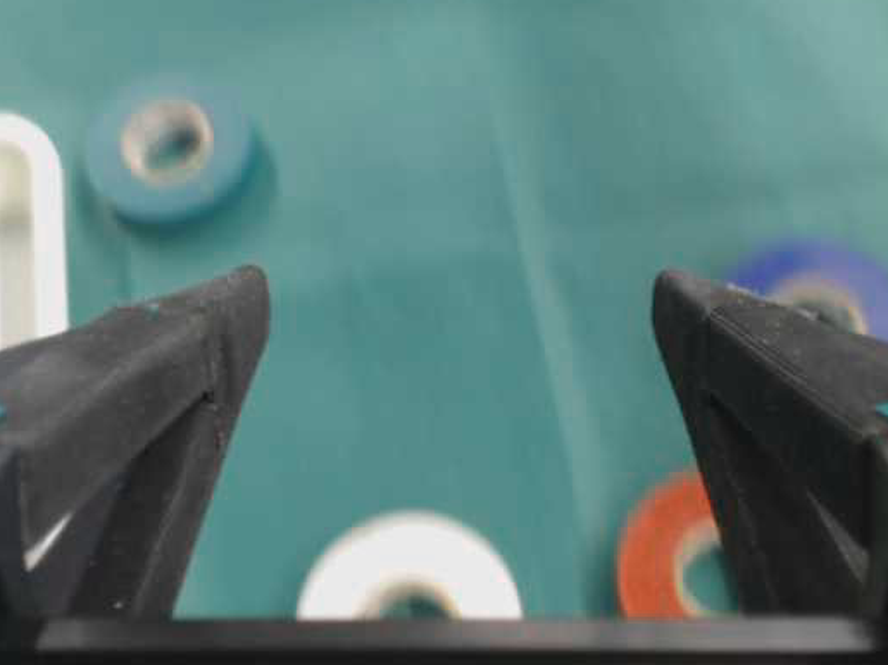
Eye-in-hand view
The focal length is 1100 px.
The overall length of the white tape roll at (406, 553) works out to 3 in.
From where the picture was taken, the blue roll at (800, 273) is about 17 in away.
